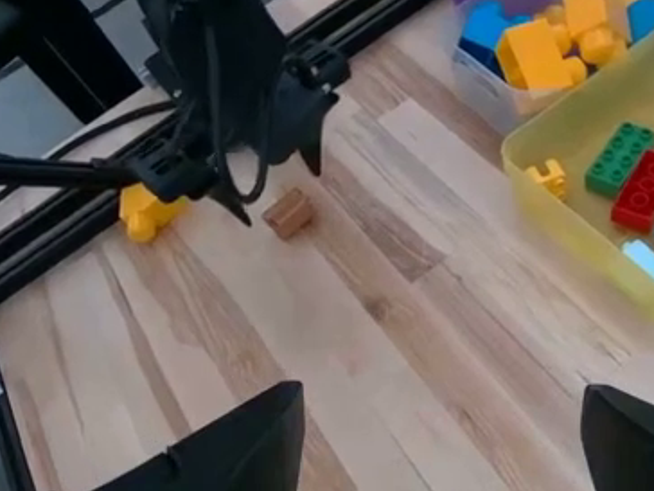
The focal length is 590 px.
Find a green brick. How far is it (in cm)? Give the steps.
Pixel: (608, 175)
Edge pixels: (594, 191), (643, 129)
Size in pixels = √((643 − 594)² + (191 − 129)²) = 79 px
True size ≈ 6.8 cm
Depth = focal length × true size / size in pixels = 590 × 6.8 / 79 = 50.8 cm
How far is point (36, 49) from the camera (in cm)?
86.9
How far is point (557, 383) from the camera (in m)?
0.432
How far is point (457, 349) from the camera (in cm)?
46.4
